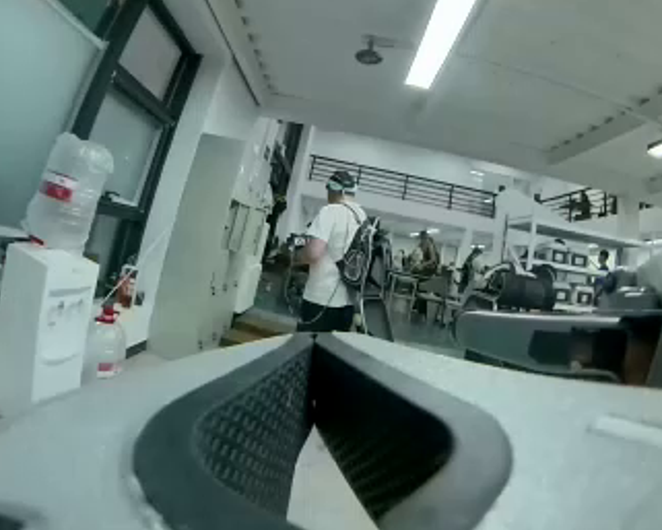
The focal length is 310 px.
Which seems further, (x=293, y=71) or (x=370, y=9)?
(x=293, y=71)

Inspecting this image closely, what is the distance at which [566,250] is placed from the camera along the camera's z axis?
3280 mm

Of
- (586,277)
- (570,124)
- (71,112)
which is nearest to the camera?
(71,112)

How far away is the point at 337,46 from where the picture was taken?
233.1 cm

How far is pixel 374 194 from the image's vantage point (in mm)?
4764

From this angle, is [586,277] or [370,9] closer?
[370,9]

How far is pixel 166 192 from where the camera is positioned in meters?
2.337

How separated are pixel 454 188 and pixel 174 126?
4368mm

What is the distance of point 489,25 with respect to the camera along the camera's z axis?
1.698m

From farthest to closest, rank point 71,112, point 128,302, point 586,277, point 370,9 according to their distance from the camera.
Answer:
1. point 586,277
2. point 128,302
3. point 370,9
4. point 71,112

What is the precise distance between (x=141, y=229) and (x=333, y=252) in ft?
5.398

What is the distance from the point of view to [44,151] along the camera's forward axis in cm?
125.0

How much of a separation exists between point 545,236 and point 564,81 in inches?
69.26

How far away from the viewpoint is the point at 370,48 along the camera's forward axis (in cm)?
182.9

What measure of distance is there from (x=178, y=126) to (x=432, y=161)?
393.6 cm

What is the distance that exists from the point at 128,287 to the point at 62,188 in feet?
4.287

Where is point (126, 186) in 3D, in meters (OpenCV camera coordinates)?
(-1.584, -0.540, 2.082)

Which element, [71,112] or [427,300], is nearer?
[71,112]

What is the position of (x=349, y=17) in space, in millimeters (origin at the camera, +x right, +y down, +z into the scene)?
(174, -1881, 1908)

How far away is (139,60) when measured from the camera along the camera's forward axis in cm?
173.2

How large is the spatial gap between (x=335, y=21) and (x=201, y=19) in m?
1.088

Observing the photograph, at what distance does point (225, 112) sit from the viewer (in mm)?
2700

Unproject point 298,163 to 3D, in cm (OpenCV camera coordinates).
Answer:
(-51.7, -157.6, 469.1)
